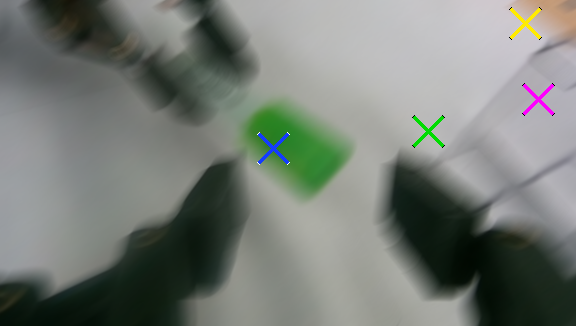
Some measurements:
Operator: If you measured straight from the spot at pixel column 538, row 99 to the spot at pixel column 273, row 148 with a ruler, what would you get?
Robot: 0.120 metres
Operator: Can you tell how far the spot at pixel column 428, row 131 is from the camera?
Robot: 0.227 metres
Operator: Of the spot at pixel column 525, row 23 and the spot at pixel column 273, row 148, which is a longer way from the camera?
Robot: the spot at pixel column 525, row 23
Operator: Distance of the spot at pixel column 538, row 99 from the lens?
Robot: 0.130 metres
